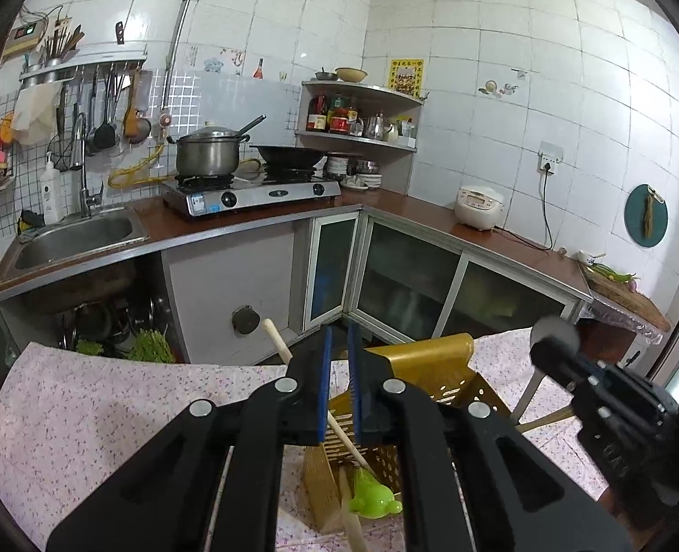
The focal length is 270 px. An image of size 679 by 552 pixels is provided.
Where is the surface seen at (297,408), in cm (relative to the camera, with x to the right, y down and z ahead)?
(-1.2, 3.9, 7.4)

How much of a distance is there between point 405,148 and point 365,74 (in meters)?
0.51

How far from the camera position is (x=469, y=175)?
4.572ft

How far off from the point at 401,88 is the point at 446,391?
184.5cm

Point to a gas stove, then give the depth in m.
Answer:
(250, 193), 0.864 m

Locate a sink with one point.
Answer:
(73, 240)

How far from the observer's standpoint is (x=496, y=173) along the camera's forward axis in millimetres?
1285

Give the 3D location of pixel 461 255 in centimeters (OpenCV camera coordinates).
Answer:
(48.4, -7.8, 101.8)

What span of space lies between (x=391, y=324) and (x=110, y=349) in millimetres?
1331

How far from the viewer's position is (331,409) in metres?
0.17

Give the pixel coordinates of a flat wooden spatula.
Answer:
[350, 519]

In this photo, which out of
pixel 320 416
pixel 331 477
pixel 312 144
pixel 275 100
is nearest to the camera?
pixel 320 416

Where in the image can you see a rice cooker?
(479, 206)

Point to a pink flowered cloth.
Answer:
[94,417]

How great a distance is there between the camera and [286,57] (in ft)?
3.78

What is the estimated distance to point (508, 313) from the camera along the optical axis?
38.66 inches

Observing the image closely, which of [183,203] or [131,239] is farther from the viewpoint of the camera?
[183,203]

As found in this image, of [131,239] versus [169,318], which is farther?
[169,318]

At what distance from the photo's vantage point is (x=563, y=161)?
997 mm

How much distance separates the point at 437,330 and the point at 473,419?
1.21 meters

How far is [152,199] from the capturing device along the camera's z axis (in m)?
0.95

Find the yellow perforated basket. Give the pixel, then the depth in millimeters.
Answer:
(432, 359), 181 millimeters

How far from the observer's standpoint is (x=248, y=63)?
1.02 meters
